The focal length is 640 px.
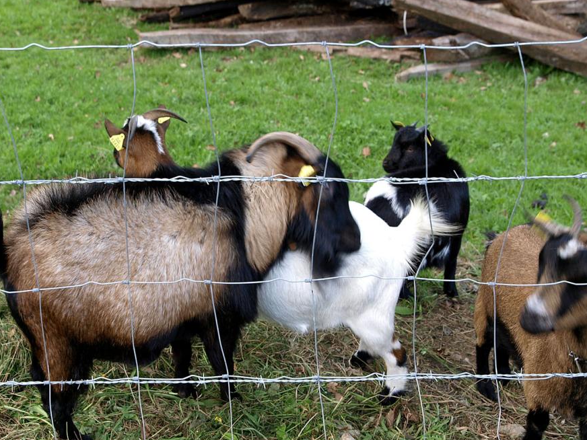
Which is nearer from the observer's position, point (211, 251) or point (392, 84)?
point (211, 251)

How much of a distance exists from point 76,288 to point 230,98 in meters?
4.65

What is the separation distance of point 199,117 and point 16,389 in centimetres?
378

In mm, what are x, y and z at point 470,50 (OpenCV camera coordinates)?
(2360, -2260, 8524)

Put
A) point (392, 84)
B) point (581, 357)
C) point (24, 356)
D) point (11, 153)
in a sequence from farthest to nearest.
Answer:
1. point (392, 84)
2. point (11, 153)
3. point (24, 356)
4. point (581, 357)

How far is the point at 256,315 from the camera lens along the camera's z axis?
11.3 feet

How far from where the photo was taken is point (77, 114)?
6973 millimetres

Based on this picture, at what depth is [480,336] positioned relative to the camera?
3.82 metres

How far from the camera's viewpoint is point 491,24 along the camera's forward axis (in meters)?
8.20

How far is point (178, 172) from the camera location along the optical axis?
355 centimetres

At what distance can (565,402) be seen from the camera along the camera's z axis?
9.96 feet

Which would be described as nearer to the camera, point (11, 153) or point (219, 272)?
point (219, 272)

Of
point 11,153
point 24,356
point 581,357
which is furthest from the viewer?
point 11,153

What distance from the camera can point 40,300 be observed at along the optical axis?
292 centimetres

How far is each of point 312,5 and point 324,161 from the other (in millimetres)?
6909

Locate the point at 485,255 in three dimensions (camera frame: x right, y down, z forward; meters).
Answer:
(1.19, 0.22, 3.93)

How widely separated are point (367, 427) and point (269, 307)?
86 cm

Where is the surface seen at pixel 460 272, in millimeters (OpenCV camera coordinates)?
(1296, 406, 4940)

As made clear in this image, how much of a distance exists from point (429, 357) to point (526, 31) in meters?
5.68

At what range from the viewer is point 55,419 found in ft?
10.7

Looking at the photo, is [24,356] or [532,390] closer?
[532,390]

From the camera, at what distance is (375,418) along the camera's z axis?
3592 millimetres

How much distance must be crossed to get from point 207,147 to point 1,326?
2.80 meters
